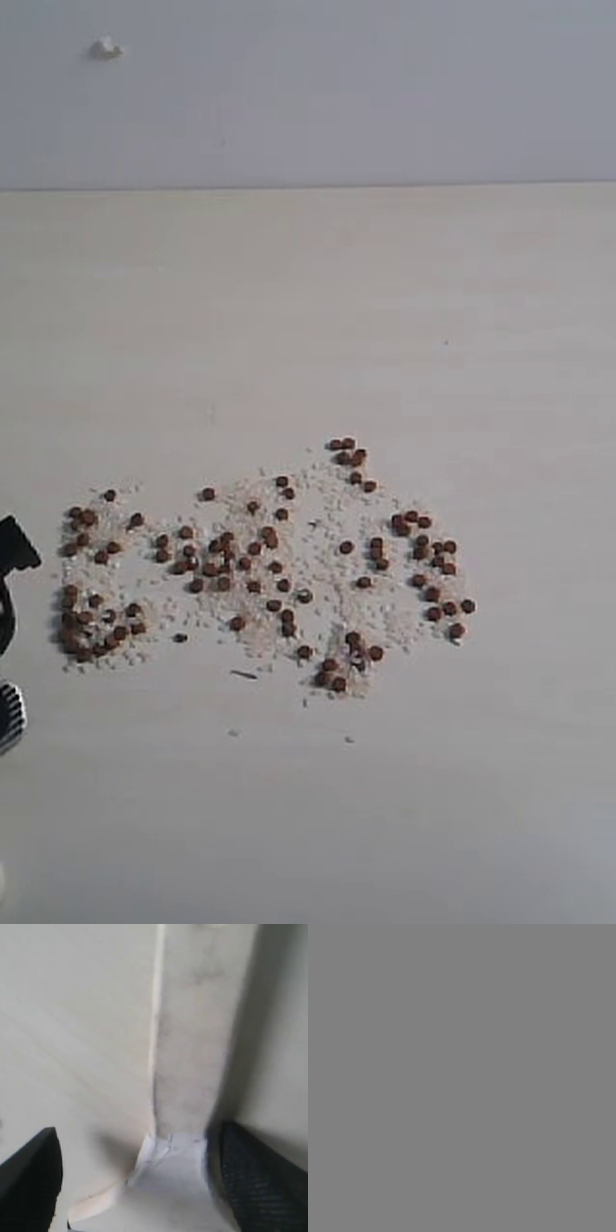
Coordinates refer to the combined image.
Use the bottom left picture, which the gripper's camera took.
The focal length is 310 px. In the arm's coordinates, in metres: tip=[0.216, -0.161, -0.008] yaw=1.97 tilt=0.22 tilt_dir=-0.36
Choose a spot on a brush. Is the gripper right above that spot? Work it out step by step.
Brush: pixel (197, 1052)
Spot straight below the gripper: (144, 1137)
Error right in the image: about 0.017 m
Error up in the image: about 0.040 m
Image right, in the arm's axes = (cos(yaw), sin(yaw)) = (cos(1.97), sin(1.97)) = (-0.389, 0.921)
Image up, in the arm's axes = (-sin(yaw), cos(yaw)) = (-0.921, -0.389)
Move = error right * image right + error up * image up = 0.017 * (-0.389, 0.921) + 0.040 * (-0.921, -0.389) = (-0.043, 0.000) m
Goal = tip + move = (0.216, -0.161) + (-0.043, 0.000) = (0.173, -0.161) m
Distance to move = sqrt((-0.043)^2 + 0.000^2) = 0.043 m
Lined up (within 0.02 m)? 0.043 >= 0.02, so no
